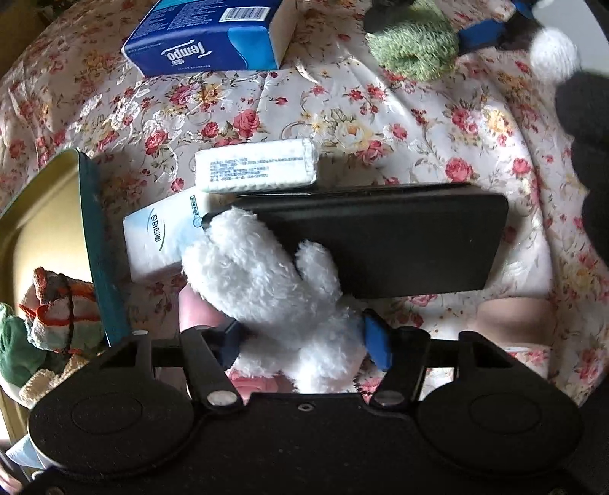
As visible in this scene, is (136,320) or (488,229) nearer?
(488,229)

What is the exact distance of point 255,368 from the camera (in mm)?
126

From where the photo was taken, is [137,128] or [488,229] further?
[137,128]

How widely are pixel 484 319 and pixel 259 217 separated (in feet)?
0.43

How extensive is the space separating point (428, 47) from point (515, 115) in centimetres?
13.2

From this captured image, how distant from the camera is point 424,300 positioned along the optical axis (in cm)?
16.6

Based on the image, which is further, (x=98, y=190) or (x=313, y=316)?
(x=98, y=190)

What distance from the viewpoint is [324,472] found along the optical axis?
0.04m

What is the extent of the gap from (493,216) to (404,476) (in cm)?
12.9

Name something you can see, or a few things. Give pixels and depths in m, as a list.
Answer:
- white plush toy (266, 289): 0.125 m
- black flat case (399, 243): 0.137 m
- gold tin (91, 236): 0.161 m

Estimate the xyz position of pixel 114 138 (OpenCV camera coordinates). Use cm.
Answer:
(-19.2, -10.9, 22.0)

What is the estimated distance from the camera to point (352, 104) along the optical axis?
20.8 cm

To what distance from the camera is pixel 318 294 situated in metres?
0.13

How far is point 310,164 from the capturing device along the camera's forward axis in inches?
5.97

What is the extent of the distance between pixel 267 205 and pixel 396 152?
114 mm

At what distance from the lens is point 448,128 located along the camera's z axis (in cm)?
19.1

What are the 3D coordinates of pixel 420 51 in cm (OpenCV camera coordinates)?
(6.5, -11.4, 12.6)

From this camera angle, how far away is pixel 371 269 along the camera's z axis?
14.7 centimetres
